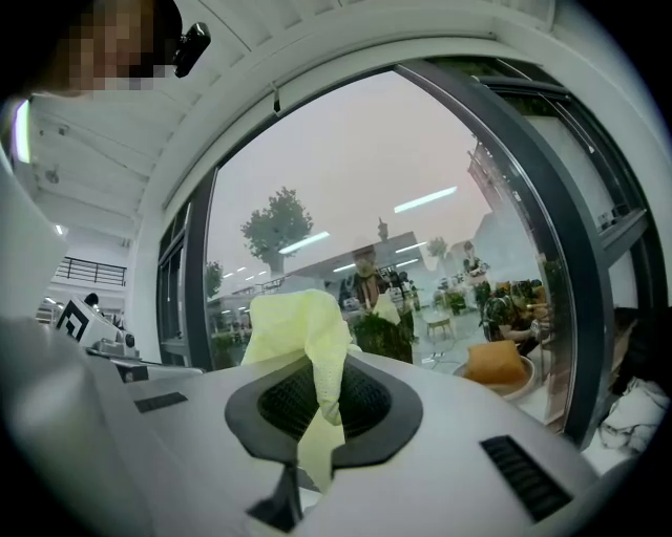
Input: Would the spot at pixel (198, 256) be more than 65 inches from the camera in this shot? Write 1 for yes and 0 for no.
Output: 0
